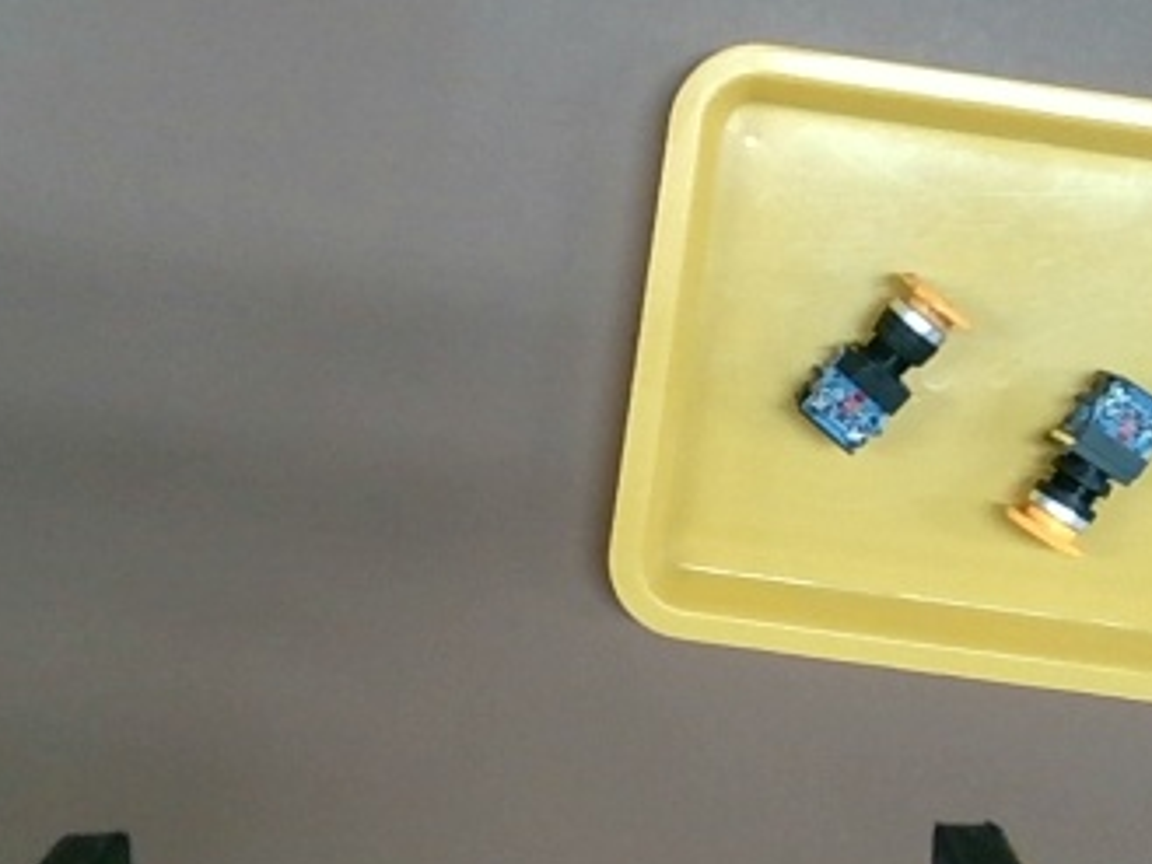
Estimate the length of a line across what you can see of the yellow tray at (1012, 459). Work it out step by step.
True size ~ 26.3 cm
Opposite edges: (982, 676), (1065, 91)
Size in pixels = sqrt((1065 - 982)**2 + (676 - 91)**2) = 591 px
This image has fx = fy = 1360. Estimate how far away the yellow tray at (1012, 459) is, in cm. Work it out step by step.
Distance = focal length * true size / size in pixels = 1360 * 26.3 / 591 = 60.5 cm
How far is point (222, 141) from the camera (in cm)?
60.5
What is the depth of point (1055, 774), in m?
0.648
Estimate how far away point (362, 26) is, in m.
0.596
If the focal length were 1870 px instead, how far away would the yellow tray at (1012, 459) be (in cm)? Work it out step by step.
Distance = focal length * true size / size in pixels = 1870 * 26.3 / 591 = 83.2 cm
